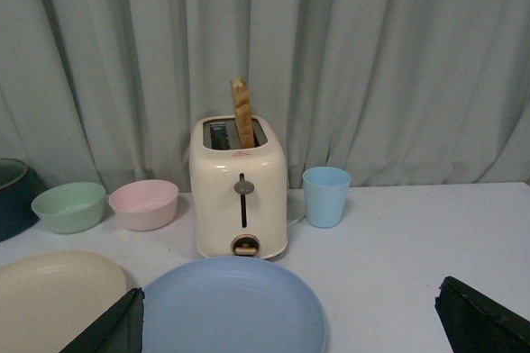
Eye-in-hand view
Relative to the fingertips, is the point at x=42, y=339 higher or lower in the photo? Lower
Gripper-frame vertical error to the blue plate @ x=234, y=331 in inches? 10.2 inches down
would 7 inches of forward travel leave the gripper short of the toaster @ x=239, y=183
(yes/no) Yes
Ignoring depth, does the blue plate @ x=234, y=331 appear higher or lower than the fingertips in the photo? Lower
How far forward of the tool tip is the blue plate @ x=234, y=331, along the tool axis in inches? 8.3 inches
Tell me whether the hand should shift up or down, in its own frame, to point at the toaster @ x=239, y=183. Down
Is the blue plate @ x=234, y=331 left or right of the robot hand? Left
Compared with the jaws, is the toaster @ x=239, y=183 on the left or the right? Left
